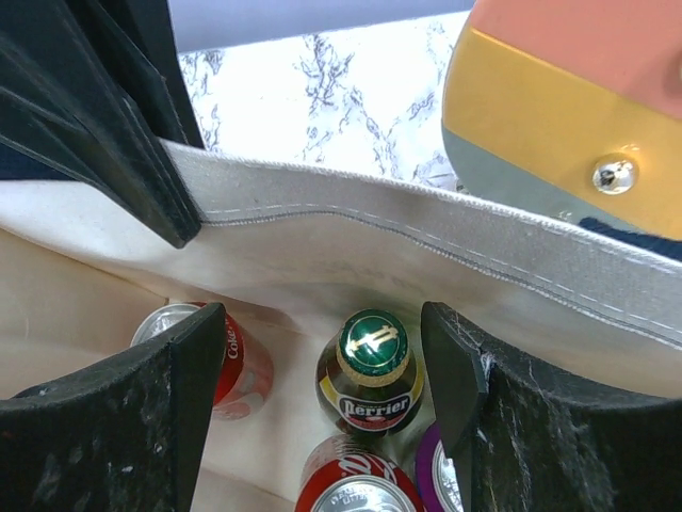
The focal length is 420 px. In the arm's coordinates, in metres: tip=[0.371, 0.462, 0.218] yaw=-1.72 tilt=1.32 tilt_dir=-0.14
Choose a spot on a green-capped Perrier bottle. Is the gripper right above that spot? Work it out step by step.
Green-capped Perrier bottle: at (373, 368)
Going straight down, the gripper lands at: (339, 386)
Gap right in the image ≈ 0.017 m
Gap up in the image ≈ -0.020 m (measured in the arm's xy plane; from this camera angle, the point appears above the landing spot)
Image right, in the arm's axes = (cos(yaw), sin(yaw)) = (cos(-1.72), sin(-1.72)) = (-0.149, -0.989)
Image up, in the arm's axes = (-sin(yaw), cos(yaw)) = (0.989, -0.149)
Move = gap right × image right + gap up × image up = 0.017 × (-0.149, -0.989) + (-0.020) × (0.989, -0.149) = (-0.022, -0.014) m
Target = tip + move = (0.371, 0.462) + (-0.022, -0.014) = (0.349, 0.448) m
Length of the move = √((-0.022)² + (-0.014)²) = 0.026 m
Lined up (within 0.02 m)? 0.026 ≥ 0.02, so no
